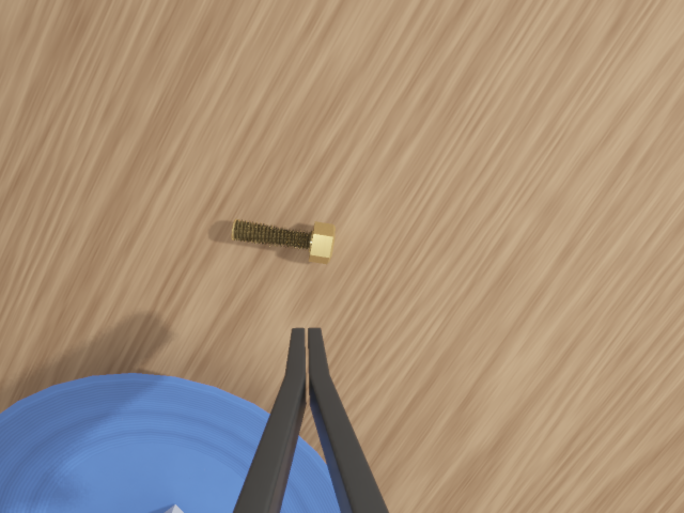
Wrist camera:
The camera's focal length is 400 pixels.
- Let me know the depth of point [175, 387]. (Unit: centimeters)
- 20.7 cm
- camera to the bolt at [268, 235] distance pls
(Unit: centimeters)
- 20.4 cm
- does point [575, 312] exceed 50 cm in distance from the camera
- no
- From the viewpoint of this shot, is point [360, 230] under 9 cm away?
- no
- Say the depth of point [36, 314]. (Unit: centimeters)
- 21.4 cm
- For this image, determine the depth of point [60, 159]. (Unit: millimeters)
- 200 mm
